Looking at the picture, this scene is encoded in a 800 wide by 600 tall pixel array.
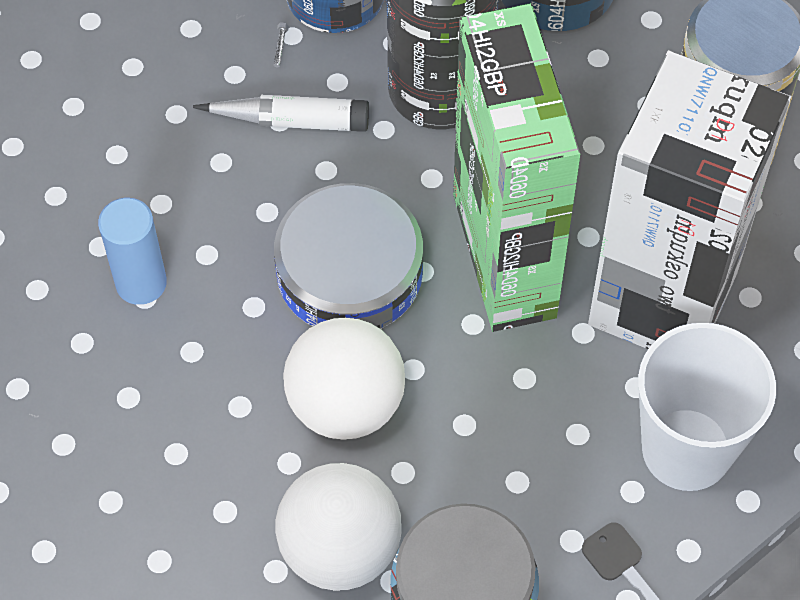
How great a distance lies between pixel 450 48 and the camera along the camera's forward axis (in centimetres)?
112.6

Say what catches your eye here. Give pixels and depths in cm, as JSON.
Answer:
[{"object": "bolt", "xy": [280, 42], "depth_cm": 123.2}, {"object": "box", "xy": [513, 165], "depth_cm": 98.4}]

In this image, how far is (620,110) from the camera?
1214 millimetres

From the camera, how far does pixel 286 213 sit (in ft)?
3.758

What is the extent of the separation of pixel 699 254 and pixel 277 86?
32.0 cm

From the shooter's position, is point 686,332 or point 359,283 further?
point 359,283

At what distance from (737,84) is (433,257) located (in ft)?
0.790

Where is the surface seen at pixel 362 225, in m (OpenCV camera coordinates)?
(-0.021, -0.042, 1.137)

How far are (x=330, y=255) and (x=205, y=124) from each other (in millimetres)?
140

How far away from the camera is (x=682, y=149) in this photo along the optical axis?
0.980 metres

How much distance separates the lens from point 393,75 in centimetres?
118.0

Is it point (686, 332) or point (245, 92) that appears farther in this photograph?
point (245, 92)

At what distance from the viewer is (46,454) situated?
1111mm

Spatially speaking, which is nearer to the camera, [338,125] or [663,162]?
[663,162]

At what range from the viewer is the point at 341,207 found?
1.143 m

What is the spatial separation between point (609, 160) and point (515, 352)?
0.141 meters

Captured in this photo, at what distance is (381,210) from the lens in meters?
1.142

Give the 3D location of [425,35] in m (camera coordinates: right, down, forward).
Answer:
(0.014, -0.148, 1.117)
